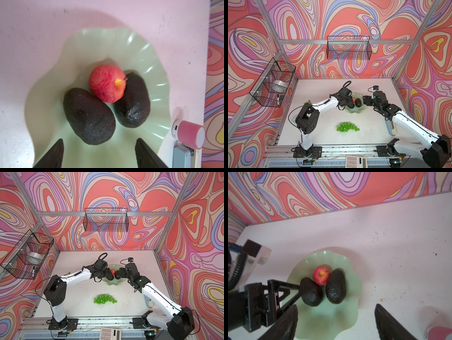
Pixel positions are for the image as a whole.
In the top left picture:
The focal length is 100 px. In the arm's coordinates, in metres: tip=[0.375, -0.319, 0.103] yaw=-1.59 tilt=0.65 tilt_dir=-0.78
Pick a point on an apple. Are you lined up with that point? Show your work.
Apple: pixel (107, 84)
Where the gripper would land if it went straight down: (85, 132)
Offset right in the picture ≈ 0.035 m
Offset up in the picture ≈ 0.057 m
Picture right, in the arm's axes = (cos(yaw), sin(yaw)) = (cos(-1.59), sin(-1.59)) = (-0.019, -1.000)
Picture up, in the arm's axes = (-sin(yaw), cos(yaw)) = (1.000, -0.019)
Move = offset right × picture right + offset up × picture up = 0.035 × (-0.019, -1.000) + 0.057 × (1.000, -0.019) = (0.056, -0.036) m
New position = tip + move = (0.375, -0.319) + (0.056, -0.036) = (0.431, -0.355) m
Distance to move = √(0.056² + (-0.036)²) = 0.067 m
Lined up (within 0.02 m)? 0.067 ≥ 0.02, so no
